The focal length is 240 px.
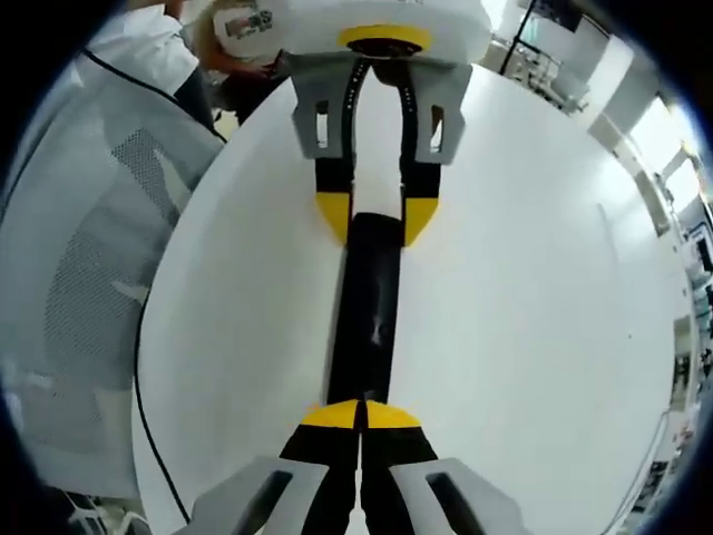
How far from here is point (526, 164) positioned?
224 mm

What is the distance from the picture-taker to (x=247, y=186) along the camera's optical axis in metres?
0.193

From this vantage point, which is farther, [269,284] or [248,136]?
[248,136]

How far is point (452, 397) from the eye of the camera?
0.146 meters

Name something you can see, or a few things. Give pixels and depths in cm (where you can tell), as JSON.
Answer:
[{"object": "remote", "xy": [369, 312], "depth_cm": 14.4}, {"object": "mesh chair", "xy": [88, 289]}]

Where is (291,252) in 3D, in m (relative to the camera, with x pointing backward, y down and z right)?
(-0.174, -0.025, -0.051)

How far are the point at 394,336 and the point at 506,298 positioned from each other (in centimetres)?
10.5

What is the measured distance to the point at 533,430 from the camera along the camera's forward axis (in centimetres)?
13.5

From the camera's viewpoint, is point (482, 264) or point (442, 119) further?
point (482, 264)

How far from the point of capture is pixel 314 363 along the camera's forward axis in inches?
5.96

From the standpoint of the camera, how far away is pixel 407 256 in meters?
0.176

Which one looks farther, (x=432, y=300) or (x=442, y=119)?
(x=432, y=300)

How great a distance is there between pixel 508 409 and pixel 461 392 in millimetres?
51

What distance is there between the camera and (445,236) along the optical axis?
183 millimetres

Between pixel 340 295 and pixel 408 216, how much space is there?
0.072 m

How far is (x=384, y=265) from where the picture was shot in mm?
155

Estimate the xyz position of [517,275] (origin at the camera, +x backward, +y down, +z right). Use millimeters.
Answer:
(-176, -8, 142)

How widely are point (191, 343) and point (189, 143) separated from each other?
219mm
